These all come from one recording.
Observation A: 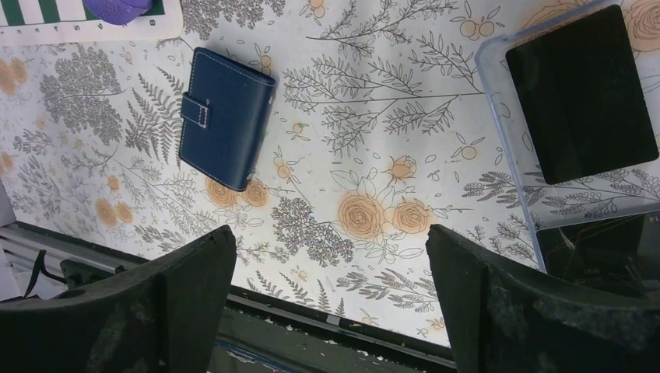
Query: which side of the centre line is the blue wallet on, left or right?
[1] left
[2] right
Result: 1
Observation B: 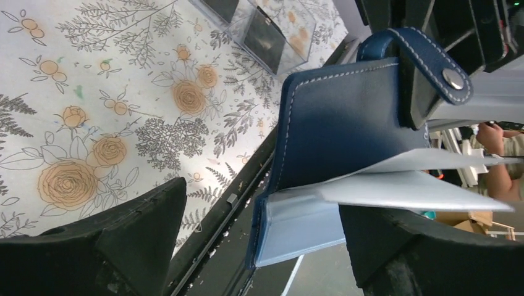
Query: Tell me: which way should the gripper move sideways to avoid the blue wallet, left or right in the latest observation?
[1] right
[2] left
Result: 2
